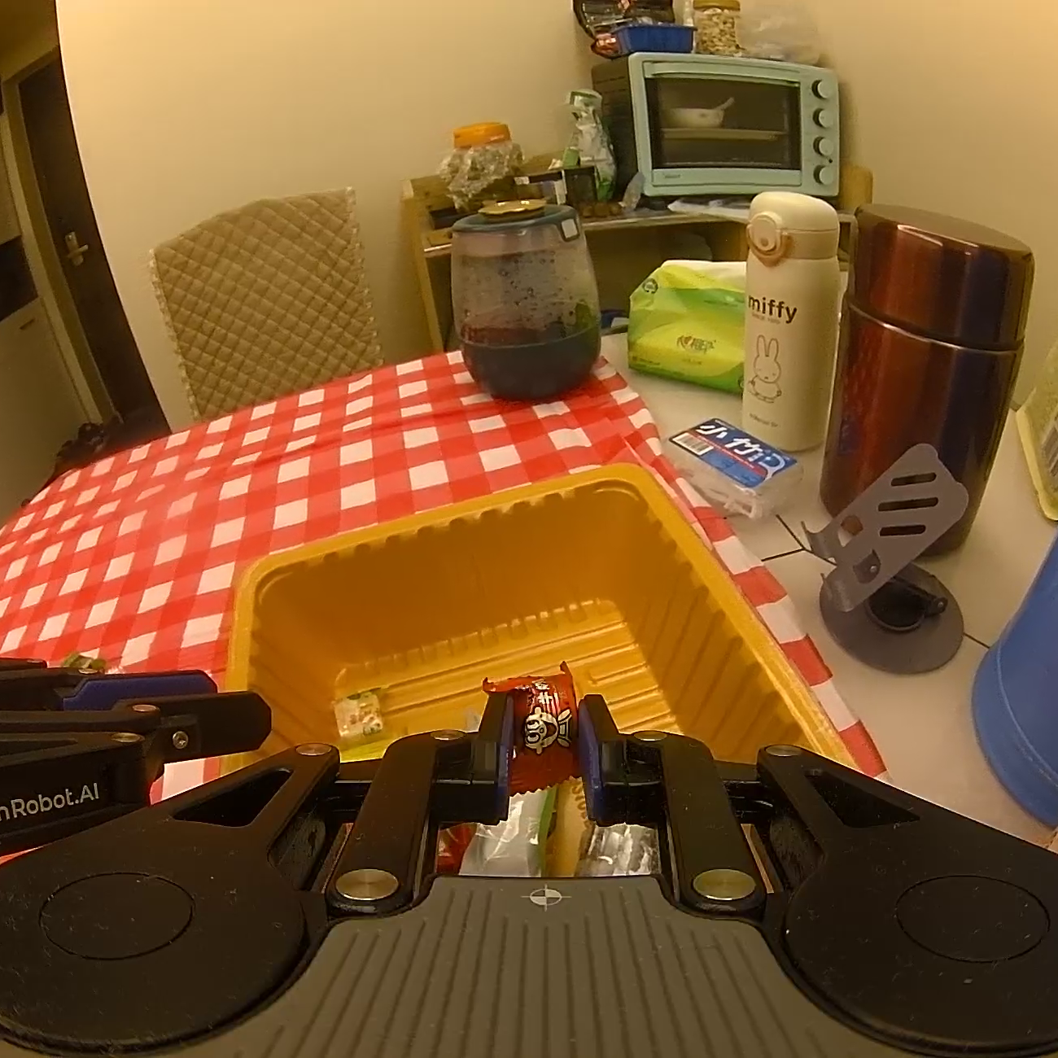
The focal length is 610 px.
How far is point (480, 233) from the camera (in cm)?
43.4
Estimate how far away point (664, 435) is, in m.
0.457
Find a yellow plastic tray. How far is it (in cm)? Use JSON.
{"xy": [588, 570], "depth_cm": 32.1}
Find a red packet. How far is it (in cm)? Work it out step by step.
Location: (544, 703)
Endpoints: (525, 676), (551, 785)
Size in the image = sqrt((551 - 525)^2 + (785 - 676)^2) = 112 px
True size ≈ 2.6 cm
Depth = focal length * true size / size in the image = 610 * 2.6 / 112 = 14.2 cm
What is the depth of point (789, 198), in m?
0.316
